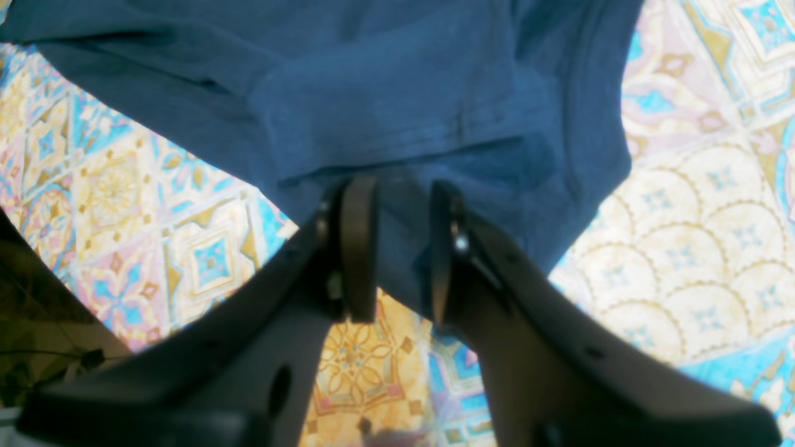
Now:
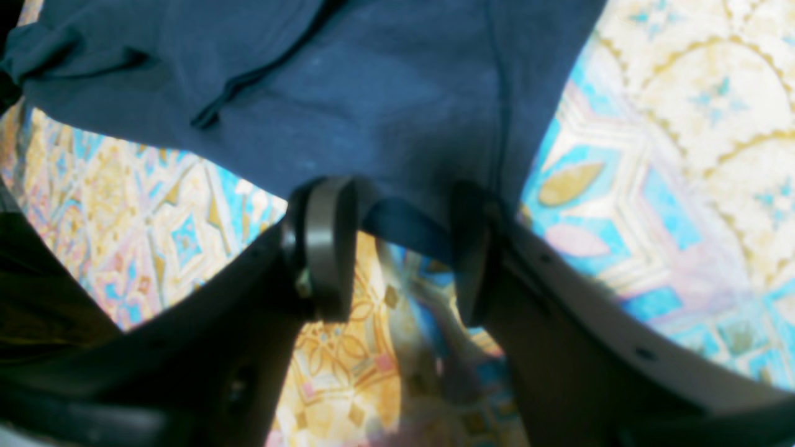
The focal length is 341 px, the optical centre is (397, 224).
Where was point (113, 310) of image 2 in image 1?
[102, 307]
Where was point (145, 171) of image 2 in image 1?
[172, 187]
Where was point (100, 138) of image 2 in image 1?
[113, 136]
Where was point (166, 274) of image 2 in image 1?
[181, 286]
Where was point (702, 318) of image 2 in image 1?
hidden
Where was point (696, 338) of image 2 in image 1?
hidden
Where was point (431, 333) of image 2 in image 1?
[434, 373]
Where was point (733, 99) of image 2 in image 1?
[623, 274]
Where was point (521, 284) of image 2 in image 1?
on the gripper
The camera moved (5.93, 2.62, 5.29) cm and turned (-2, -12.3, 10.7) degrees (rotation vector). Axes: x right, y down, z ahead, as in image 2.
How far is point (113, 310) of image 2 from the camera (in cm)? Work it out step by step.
In image 1: (102, 307)
Lens distortion: small
Corrected for the turn = (102, 307) rotated by (2, 12.3, -10.7) degrees = (229, 324)
Disparity in x = 229 - 113 = 116 px
Pixels from centre = 229 - 397 = -168 px
Depth = (focal length * move right - pixels from centre * move ahead) / disparity = (341 * 5.93 - (-168) * 5.29) / 116 = (2022.13 - (-888.72)) / 116 = 2910.85 / 116 = 25.1 cm
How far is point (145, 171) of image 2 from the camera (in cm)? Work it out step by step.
In image 1: (172, 187)
Lens distortion: small
Corrected for the turn = (172, 187) rotated by (2, 12.3, -10.7) degrees = (261, 211)
Disparity in x = 261 - 145 = 116 px
Pixels from centre = 261 - 397 = -136 px
Depth = (focal length * move right - pixels from centre * move ahead) / disparity = (341 * 5.93 - (-136) * 5.29) / 116 = (2022.13 - (-719.44)) / 116 = 2741.57 / 116 = 23.6 cm
